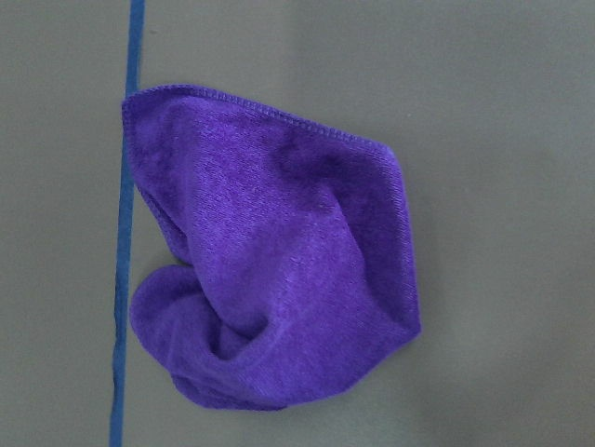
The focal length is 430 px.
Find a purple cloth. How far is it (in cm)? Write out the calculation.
Position in the image: (280, 207)
Edges: (267, 106), (278, 408)
Span in the image = sqrt((278 - 267)**2 + (408 - 106)**2) = 302 px
True span ~ 16.9 cm
Distance = focal length * true span / span in the image = 430 * 16.9 / 302 = 24.1 cm
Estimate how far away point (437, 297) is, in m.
0.257
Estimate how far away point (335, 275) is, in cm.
23.4
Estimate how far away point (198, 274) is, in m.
0.228
